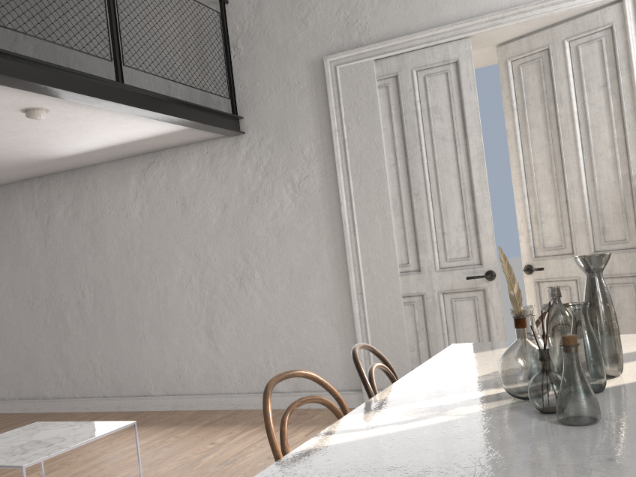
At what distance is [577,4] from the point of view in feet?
15.6

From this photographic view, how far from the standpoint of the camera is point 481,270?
509 centimetres

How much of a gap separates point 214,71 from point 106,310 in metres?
2.66

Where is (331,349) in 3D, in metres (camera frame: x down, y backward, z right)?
(0.94, -5.62, 0.12)

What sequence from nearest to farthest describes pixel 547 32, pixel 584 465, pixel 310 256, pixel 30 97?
pixel 584 465
pixel 30 97
pixel 547 32
pixel 310 256

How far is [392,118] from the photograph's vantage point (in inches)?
212

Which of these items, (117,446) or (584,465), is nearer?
(584,465)

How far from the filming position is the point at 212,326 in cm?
612

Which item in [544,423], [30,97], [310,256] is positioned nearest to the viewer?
[544,423]

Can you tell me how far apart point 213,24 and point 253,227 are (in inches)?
74.0

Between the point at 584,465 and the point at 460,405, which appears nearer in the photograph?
the point at 584,465

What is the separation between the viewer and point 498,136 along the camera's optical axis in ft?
146

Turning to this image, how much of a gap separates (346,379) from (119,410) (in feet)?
8.12

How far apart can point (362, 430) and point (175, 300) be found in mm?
4759

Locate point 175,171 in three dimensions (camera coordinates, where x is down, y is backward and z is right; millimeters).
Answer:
(-629, -6269, -1340)

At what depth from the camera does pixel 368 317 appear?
547cm

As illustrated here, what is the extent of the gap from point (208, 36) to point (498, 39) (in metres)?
2.56

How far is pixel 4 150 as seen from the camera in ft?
18.2

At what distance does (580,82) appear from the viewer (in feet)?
16.1

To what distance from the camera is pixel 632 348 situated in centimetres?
249

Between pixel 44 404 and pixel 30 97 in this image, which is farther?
pixel 44 404

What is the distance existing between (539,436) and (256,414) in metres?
4.44

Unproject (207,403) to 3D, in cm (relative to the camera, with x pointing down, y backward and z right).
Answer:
(152, -613, -102)
